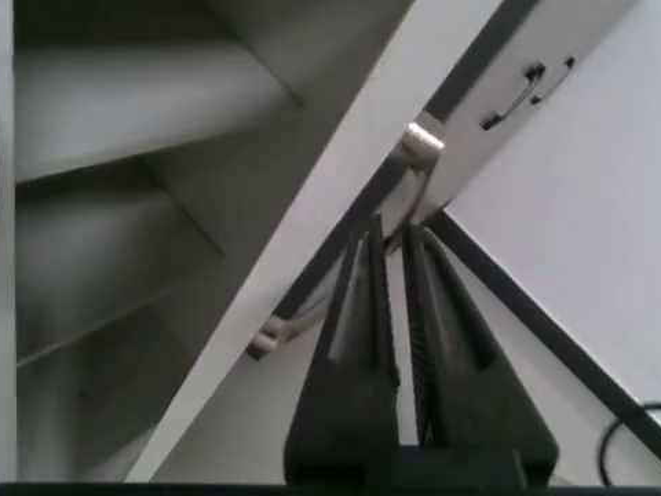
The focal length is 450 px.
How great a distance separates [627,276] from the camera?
806 millimetres

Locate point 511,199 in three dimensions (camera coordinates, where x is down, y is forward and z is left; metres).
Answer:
(-0.101, 0.910, -0.372)

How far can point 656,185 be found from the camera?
2.378 feet

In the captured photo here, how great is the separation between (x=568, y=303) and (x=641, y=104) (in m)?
0.408

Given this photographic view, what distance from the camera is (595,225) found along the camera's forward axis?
0.808 metres

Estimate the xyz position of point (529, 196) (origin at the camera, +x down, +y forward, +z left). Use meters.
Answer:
(-0.104, 0.886, -0.400)

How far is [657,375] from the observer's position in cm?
84.3

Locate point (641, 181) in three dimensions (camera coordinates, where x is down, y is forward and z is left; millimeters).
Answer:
(-115, 736, -530)

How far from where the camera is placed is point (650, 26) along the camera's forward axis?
0.667m

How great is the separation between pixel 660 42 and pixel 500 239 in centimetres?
44.4

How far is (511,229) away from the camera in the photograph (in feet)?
3.072

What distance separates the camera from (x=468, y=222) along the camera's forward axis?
3.219ft

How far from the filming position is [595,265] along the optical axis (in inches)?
32.75

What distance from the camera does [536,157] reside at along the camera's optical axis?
84.9cm

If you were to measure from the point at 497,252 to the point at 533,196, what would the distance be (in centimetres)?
15.2

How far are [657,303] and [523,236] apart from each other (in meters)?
0.271

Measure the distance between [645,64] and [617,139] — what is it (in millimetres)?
121

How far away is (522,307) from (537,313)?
0.033 meters
